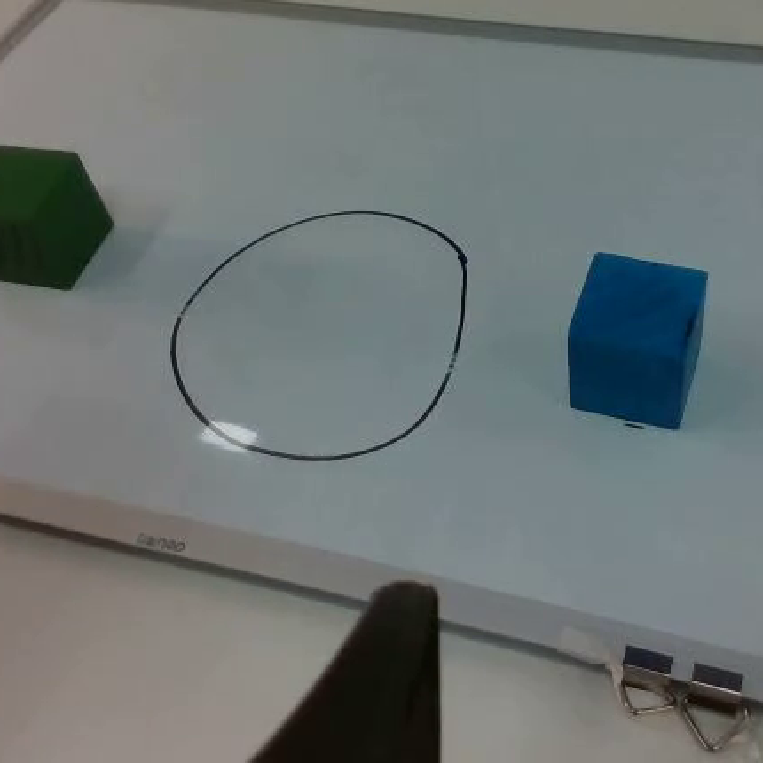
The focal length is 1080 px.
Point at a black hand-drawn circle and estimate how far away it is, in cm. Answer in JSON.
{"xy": [322, 336], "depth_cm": 50.8}
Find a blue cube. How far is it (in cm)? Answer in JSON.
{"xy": [637, 339], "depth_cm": 42.2}
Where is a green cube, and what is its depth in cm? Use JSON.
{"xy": [25, 213], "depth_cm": 51.1}
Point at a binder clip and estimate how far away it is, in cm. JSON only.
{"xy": [673, 692], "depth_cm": 38.3}
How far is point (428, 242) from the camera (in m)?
0.543
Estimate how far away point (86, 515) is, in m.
0.456
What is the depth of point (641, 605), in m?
0.403
